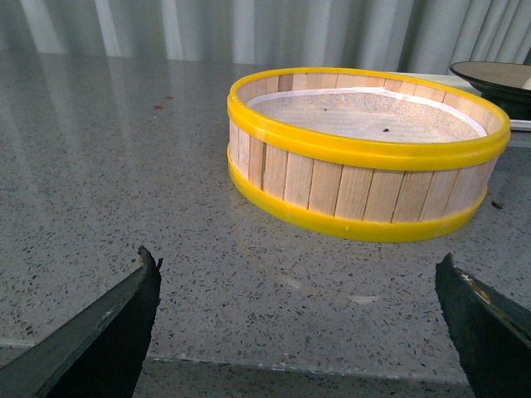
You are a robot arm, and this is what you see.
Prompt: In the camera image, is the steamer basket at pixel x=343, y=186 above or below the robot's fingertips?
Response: Above

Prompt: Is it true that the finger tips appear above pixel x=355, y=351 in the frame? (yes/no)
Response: Yes

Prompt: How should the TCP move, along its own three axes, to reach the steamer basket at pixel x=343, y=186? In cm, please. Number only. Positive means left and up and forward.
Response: [-3.9, -2.2, 10.1]

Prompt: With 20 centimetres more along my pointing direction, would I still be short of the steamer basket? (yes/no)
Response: No

